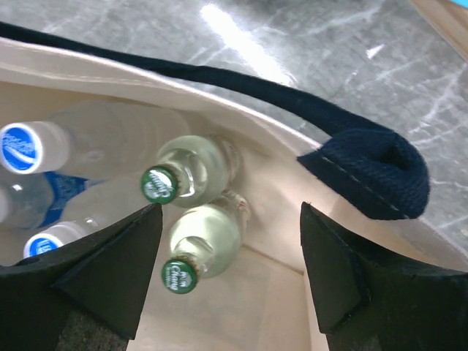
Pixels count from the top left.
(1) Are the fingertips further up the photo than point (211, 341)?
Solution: Yep.
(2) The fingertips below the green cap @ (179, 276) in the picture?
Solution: Nope.
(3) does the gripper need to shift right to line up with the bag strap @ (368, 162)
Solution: yep
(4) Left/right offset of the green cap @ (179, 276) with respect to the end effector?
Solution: About 3.7 centimetres to the left.
